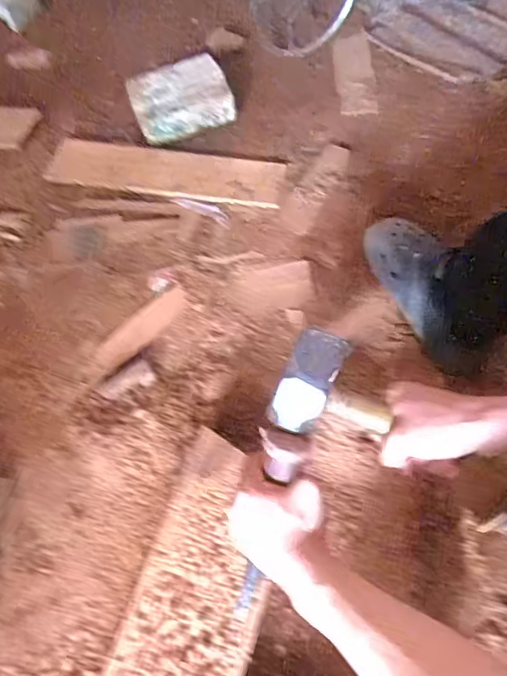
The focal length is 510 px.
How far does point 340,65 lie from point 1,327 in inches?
31.70

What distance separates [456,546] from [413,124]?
72.5 cm

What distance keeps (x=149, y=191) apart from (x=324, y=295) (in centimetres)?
35.6

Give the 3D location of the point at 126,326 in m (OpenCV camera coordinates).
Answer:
(-0.186, -0.017, 0.739)

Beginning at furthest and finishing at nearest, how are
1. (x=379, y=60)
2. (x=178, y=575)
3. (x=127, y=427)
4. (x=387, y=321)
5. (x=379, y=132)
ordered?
(x=379, y=60), (x=379, y=132), (x=387, y=321), (x=127, y=427), (x=178, y=575)

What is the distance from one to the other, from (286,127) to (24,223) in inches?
19.71

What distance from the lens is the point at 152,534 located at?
1.895ft

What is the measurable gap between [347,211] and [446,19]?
610mm

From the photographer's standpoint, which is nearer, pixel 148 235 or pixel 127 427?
pixel 127 427

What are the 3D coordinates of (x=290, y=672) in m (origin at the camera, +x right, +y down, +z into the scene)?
(0.038, 0.348, 0.537)

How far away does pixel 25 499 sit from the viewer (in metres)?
0.604

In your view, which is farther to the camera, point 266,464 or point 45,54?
point 45,54

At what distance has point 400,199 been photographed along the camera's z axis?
33.62 inches

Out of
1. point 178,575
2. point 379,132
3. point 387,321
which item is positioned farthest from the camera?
point 379,132

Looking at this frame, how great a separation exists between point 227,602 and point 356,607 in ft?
0.662

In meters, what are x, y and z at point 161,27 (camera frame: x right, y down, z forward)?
(-0.232, -0.785, 1.260)

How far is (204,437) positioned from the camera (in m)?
0.584

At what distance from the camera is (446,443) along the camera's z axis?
398 mm

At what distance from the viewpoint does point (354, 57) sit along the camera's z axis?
1.020 m

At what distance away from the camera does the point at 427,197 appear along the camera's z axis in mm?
862

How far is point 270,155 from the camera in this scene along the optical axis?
936mm

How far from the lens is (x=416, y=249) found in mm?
724

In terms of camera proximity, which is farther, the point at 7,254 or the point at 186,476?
the point at 7,254
